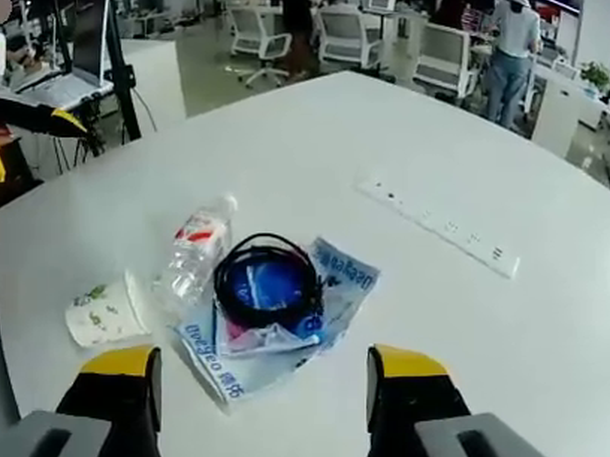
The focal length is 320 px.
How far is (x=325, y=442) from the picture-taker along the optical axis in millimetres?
234

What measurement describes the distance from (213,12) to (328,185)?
5.625m

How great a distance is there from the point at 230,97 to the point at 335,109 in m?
2.358

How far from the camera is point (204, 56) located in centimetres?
395.7

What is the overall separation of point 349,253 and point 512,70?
8.636ft

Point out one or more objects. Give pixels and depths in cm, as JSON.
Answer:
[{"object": "stand", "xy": [127, 106], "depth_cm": 67.6}, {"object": "cup", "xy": [103, 309], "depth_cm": 25.2}, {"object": "power strip", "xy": [443, 229], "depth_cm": 45.0}]

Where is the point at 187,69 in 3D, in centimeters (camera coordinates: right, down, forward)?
(-148.8, -209.3, 354.2)

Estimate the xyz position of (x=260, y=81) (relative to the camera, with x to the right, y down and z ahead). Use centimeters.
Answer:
(-44.2, -159.2, 312.4)

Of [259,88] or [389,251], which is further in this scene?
[259,88]

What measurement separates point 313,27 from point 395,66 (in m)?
1.257

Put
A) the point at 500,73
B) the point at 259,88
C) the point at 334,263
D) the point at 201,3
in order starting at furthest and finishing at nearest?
the point at 201,3
the point at 259,88
the point at 500,73
the point at 334,263

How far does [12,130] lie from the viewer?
21.3 cm

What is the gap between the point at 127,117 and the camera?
68.8 cm

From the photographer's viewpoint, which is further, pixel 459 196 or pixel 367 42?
pixel 367 42

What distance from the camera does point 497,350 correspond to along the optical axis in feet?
0.987

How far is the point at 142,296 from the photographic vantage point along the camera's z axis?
33.1 centimetres

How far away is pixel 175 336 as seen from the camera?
30.0 centimetres

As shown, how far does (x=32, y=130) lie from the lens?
0.223 m
